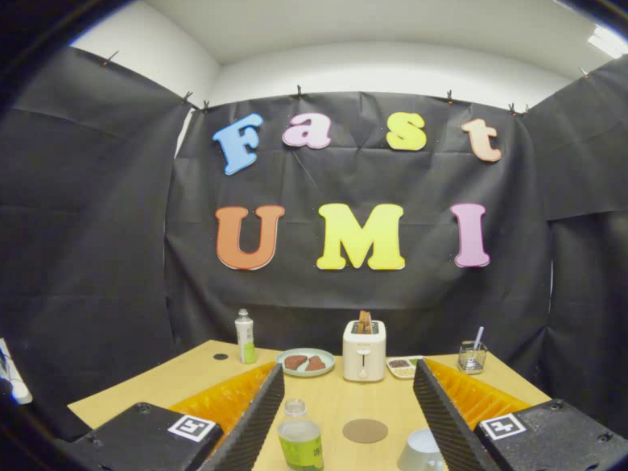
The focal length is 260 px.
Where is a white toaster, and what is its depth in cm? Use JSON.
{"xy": [364, 352], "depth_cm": 68.4}
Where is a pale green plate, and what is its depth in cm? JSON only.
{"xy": [304, 362], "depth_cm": 78.5}
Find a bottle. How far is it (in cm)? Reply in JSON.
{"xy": [300, 437], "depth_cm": 25.7}
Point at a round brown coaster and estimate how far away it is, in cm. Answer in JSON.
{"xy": [365, 431], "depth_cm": 42.5}
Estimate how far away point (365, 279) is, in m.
1.010
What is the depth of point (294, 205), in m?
1.072
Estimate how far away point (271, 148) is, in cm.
111.1
